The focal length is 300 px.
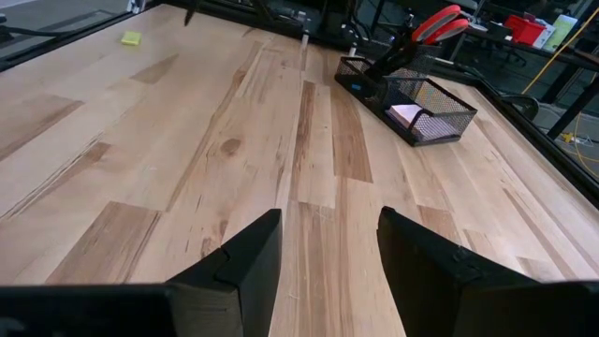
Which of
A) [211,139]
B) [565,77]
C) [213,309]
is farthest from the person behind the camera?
[565,77]

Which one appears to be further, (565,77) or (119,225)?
(565,77)

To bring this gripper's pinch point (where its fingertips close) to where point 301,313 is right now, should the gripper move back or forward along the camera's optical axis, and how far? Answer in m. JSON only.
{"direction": "forward", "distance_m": 0.086}

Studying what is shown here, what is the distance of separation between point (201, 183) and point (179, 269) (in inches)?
3.30

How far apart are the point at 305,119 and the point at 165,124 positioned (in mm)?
167

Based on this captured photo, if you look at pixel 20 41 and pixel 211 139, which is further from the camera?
pixel 20 41

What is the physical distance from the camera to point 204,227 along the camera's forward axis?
8.95 inches

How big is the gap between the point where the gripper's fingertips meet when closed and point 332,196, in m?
0.18

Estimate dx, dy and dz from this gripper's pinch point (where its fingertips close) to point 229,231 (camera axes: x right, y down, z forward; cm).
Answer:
(-6.8, 2.9, 12.1)

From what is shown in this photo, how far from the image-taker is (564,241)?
326 millimetres

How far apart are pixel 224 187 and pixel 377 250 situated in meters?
0.14

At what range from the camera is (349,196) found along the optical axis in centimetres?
29.7

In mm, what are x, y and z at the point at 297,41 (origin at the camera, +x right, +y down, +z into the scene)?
(-18, -273, 648)

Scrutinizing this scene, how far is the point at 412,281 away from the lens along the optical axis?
0.08 meters

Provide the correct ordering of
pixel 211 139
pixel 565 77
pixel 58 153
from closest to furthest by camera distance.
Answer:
pixel 58 153
pixel 211 139
pixel 565 77

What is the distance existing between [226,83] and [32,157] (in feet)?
0.78

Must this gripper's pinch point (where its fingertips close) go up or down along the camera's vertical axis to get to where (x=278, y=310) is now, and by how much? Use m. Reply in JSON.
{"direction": "down", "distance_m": 0.072}

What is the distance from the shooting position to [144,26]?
0.51 m

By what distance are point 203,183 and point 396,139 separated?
0.27 meters

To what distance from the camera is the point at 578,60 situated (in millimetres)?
2390

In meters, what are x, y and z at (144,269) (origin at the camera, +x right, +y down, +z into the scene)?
(-0.103, 0.064, 0.192)

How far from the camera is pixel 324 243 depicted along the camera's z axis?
24.4 centimetres

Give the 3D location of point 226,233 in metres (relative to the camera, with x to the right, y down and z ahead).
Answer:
(-0.059, 0.049, 0.229)

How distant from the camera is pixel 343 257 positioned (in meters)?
0.24

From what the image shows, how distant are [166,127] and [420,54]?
36.8 cm

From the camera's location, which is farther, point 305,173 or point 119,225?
point 305,173

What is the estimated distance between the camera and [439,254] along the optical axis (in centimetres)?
6.9
